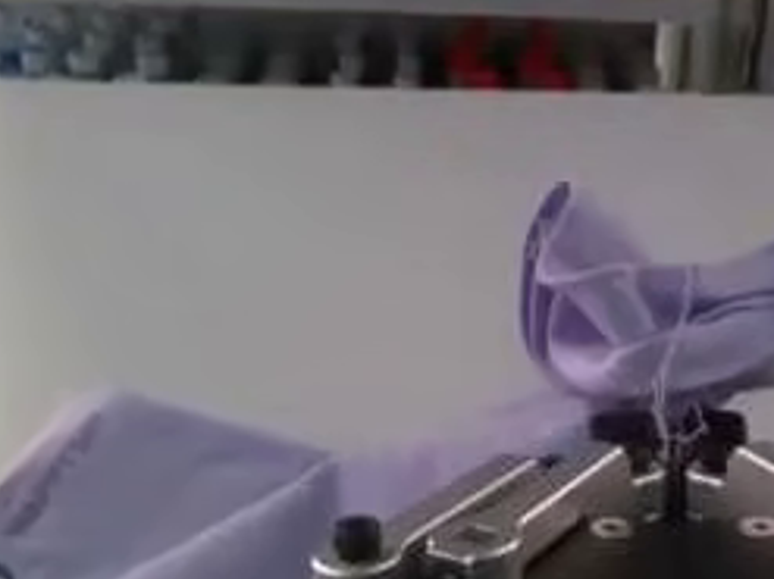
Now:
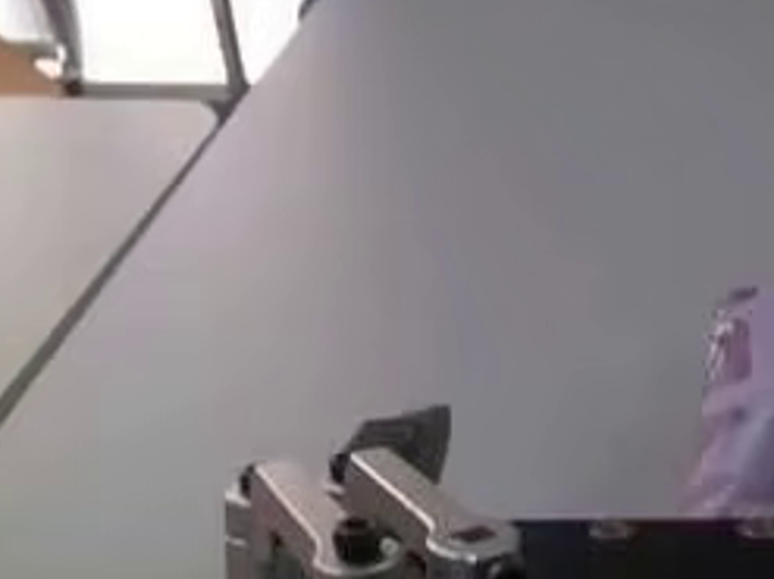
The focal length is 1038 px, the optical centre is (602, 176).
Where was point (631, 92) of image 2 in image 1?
[116, 224]
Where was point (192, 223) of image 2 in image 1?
out of view
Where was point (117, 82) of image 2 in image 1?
out of view
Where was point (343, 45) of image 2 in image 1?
out of view
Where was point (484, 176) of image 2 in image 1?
out of view
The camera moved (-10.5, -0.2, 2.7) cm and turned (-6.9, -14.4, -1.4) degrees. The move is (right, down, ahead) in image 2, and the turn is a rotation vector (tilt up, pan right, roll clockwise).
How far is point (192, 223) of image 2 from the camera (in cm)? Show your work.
Same point in image 1: out of view, so can't triangulate
Estimated depth: about 37.0 cm
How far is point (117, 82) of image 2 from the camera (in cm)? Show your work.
Same point in image 1: out of view, so can't triangulate
Estimated depth: about 197.5 cm
